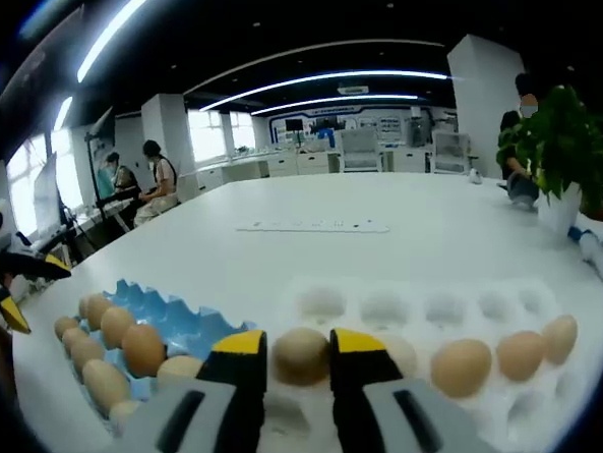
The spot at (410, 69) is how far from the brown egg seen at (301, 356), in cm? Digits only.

543.6

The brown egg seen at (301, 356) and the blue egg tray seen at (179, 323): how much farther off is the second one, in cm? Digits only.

6.6

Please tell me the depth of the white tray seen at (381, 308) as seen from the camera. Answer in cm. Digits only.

15.1

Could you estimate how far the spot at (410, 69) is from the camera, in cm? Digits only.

336.4

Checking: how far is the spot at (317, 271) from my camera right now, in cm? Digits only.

26.7

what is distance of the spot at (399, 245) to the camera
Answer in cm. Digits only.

29.5

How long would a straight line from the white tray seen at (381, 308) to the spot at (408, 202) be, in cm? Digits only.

39.2

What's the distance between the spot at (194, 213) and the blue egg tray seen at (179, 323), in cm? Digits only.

51.6

